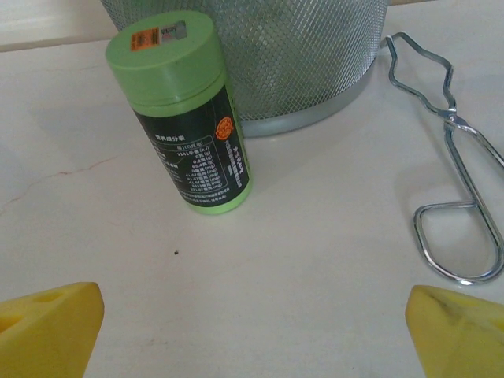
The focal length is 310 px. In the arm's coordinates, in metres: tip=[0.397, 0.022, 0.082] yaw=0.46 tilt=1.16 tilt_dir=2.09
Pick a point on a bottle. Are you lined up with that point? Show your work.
Bottle: at (165, 59)
Going straight down, the gripper lands at: (274, 349)
Error right in the image ≈ -0.030 m
Error up in the image ≈ 0.083 m
Image right, in the arm's axes = (cos(yaw), sin(yaw)) = (cos(0.46), sin(0.46)) = (0.896, 0.444)
Image up, in the arm's axes = (-sin(yaw), cos(yaw)) = (-0.444, 0.896)
Move = error right * image right + error up * image up = -0.030 * (0.896, 0.444) + 0.083 * (-0.444, 0.896) = (-0.064, 0.061) m
Target = tip + move = (0.397, 0.022) + (-0.064, 0.061) = (0.333, 0.083) m
Length of the move = sqrt((-0.064)^2 + 0.061^2) = 0.088 m
Lined up (within 0.02 m)? 0.088 >= 0.02, so no
